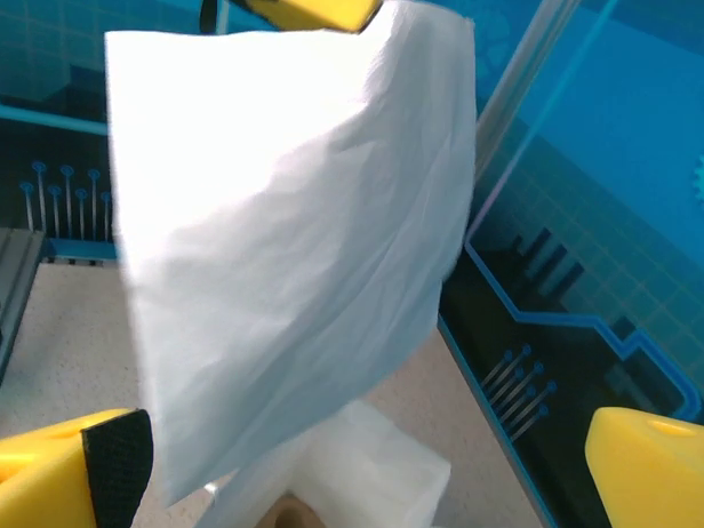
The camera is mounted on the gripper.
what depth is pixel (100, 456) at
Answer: about 7.8cm
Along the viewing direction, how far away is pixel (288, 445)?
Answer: about 38.6cm
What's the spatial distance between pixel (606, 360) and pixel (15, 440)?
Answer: about 70.2cm
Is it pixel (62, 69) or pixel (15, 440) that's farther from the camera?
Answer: pixel (62, 69)
